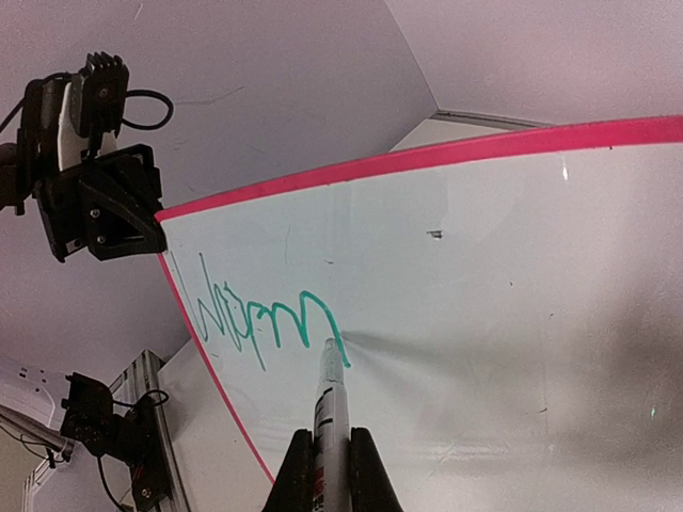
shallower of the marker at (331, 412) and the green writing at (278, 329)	the marker
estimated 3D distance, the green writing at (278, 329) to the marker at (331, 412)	8 cm
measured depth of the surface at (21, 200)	24 cm
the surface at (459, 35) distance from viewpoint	51 cm
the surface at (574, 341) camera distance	9 cm
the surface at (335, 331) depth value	15 cm
